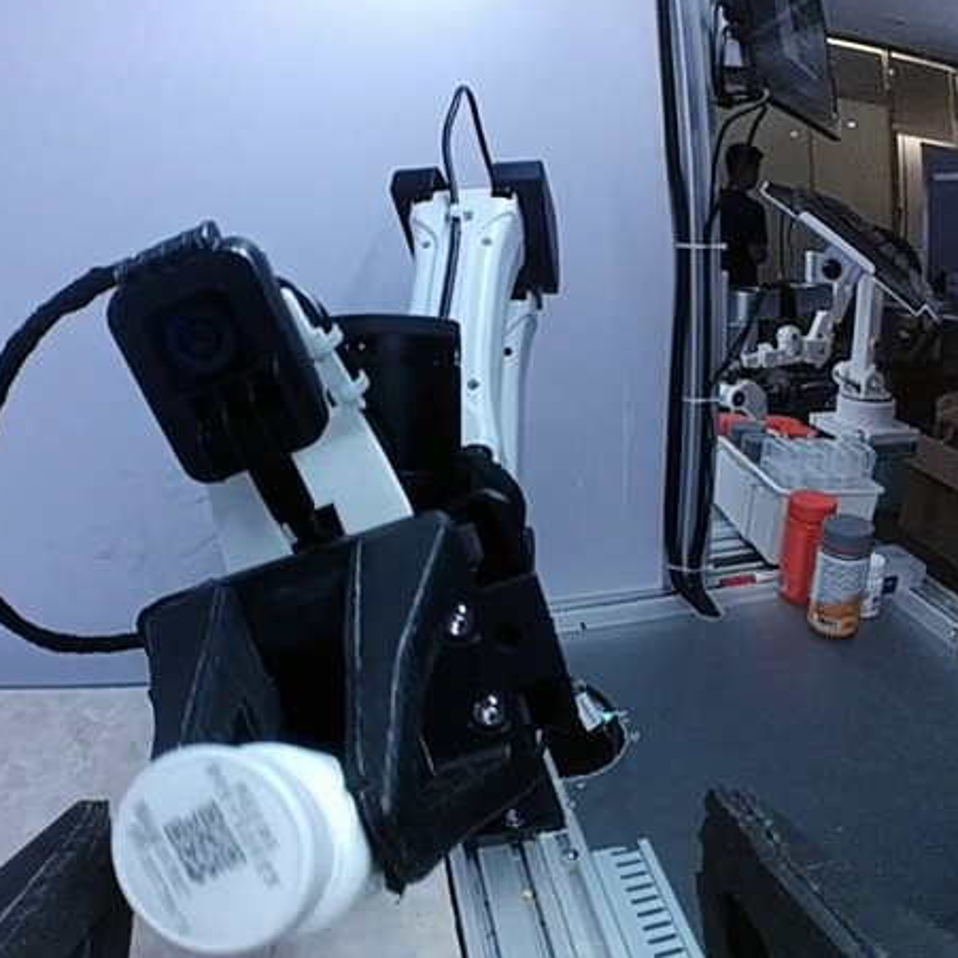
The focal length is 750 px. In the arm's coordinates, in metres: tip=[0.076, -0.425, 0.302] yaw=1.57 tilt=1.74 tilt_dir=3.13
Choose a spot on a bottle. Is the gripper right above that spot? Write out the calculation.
Bottle: pixel (241, 846)
Going straight down, the gripper lands at: (411, 841)
Error right in the image ≈ -0.018 m
Error up in the image ≈ -0.015 m
Image right, in the arm's axes = (cos(yaw), sin(yaw)) = (cos(1.57), sin(1.57)) = (0.001, 1.000)
Image up, in the arm's axes = (-sin(yaw), cos(yaw)) = (-1.000, 0.001)
Move = error right * image right + error up * image up = -0.018 * (0.001, 1.000) + (-0.015) * (-1.000, 0.001) = (0.015, -0.018) m
Goal = tip + move = (0.076, -0.425) + (0.015, -0.018) = (0.091, -0.443) m
Distance to move = sqrt(0.015^2 + (-0.018)^2) = 0.023 m
Lined up (within 0.02 m)? 0.023 >= 0.02, so no
